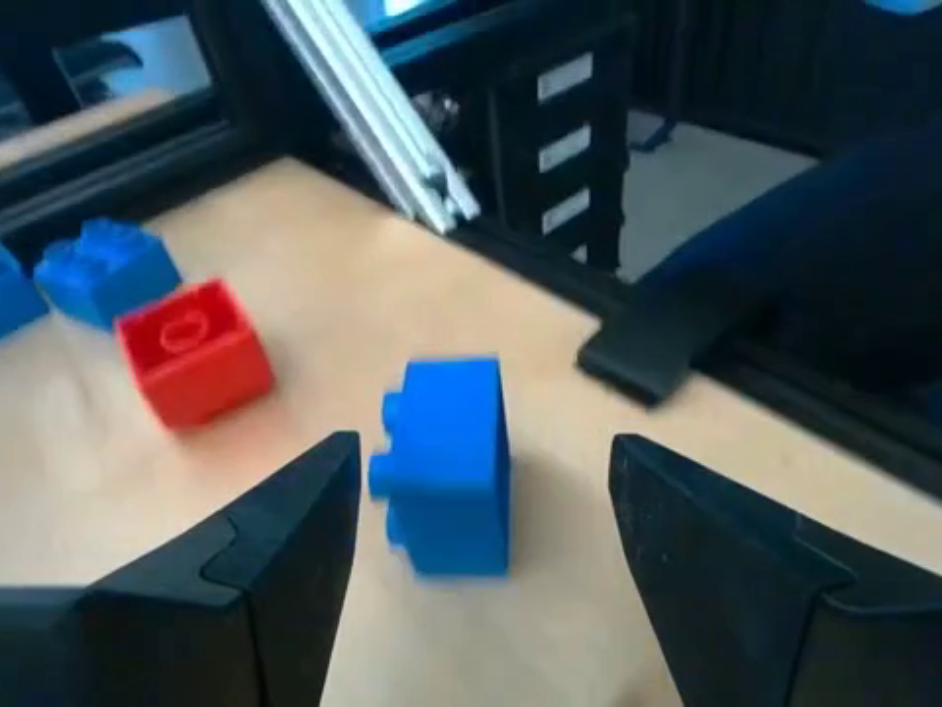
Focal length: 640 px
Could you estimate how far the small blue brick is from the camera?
111 mm
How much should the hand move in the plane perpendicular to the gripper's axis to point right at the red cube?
69 mm to the left; 3 mm up
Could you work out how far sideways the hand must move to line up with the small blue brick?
7 mm to the left
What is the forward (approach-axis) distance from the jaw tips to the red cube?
51 mm
